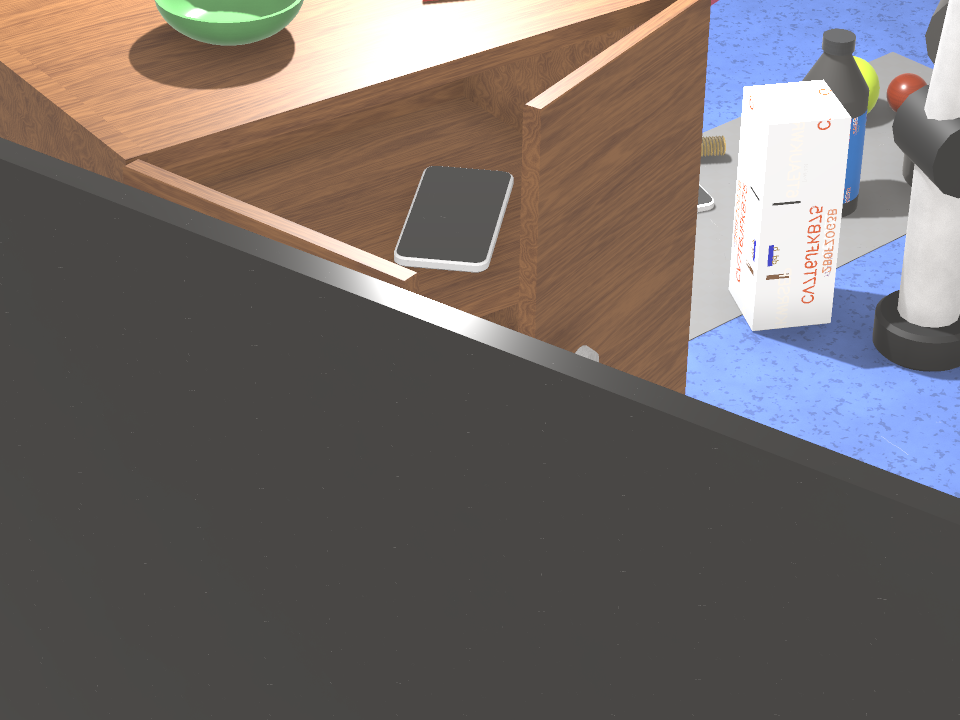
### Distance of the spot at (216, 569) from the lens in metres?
1.57 m

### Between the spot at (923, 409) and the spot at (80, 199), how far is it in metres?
0.87 m

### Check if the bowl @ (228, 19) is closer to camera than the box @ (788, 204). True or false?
True

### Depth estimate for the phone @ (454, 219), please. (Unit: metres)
1.91 m

